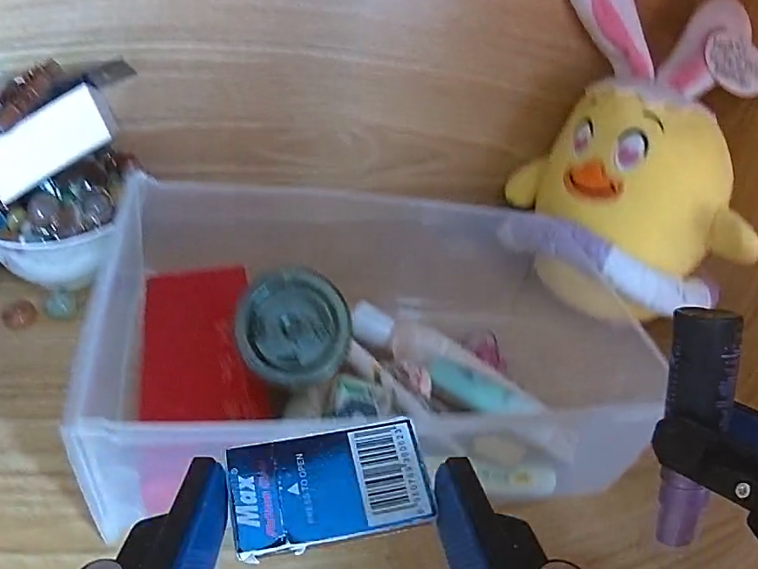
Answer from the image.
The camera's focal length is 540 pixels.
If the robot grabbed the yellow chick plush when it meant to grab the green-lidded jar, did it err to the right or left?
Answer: Right.
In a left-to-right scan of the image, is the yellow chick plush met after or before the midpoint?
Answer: After.
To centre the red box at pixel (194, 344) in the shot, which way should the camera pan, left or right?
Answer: Left.
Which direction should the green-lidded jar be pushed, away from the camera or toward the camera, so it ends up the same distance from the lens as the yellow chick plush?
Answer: Away from the camera.
